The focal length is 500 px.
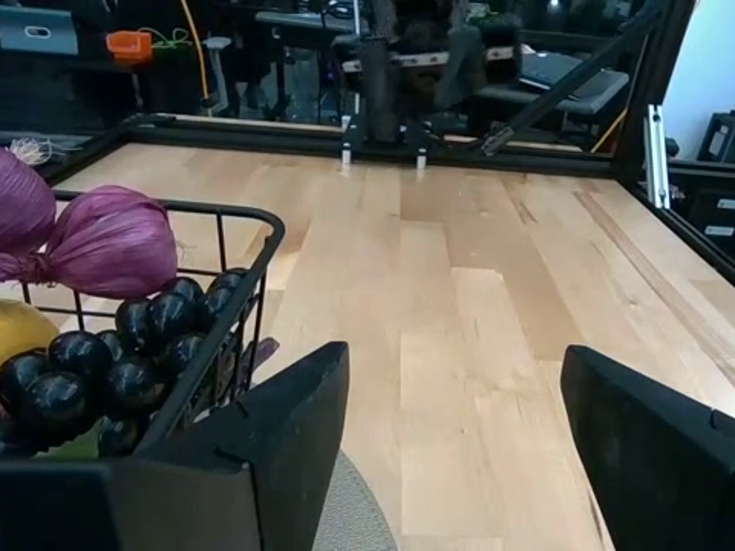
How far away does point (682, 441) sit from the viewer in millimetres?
62

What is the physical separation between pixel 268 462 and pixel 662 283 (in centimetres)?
49.1

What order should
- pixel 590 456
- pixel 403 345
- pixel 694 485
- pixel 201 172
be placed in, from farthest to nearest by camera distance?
1. pixel 201 172
2. pixel 403 345
3. pixel 590 456
4. pixel 694 485

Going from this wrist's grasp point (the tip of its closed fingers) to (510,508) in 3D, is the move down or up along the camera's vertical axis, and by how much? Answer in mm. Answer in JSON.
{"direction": "down", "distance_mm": 99}

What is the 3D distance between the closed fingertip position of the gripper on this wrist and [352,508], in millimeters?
166

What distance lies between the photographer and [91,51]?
188.7 centimetres

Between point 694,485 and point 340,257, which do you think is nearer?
point 694,485

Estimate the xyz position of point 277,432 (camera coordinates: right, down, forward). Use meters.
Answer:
(-0.012, 0.021, 0.066)

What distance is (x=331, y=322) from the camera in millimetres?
379

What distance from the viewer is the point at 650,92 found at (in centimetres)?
69.7

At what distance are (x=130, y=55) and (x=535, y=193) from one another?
1.66 m

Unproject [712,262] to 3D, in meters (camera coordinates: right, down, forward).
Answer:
(0.381, -0.015, 0.511)

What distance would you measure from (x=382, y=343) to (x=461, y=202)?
0.994 ft

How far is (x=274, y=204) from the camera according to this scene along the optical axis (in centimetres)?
57.1

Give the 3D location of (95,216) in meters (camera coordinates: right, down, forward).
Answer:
(-0.117, -0.026, 0.226)

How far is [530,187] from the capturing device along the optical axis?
2.209 ft

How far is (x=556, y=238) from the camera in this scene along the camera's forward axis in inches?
21.01

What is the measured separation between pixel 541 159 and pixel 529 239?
307 millimetres

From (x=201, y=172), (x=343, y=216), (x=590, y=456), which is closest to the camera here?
(x=590, y=456)

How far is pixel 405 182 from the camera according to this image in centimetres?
65.6

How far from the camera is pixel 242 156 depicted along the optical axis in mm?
716

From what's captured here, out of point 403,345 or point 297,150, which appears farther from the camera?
point 297,150

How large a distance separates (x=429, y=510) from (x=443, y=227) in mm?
345

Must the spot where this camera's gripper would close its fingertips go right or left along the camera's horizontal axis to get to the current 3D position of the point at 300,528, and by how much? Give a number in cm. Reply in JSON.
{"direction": "left", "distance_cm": 3.0}

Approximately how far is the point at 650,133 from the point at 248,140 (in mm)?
597

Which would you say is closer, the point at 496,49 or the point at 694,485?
the point at 694,485

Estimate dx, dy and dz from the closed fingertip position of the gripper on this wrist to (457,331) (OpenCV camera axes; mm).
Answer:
(49, 22, 267)
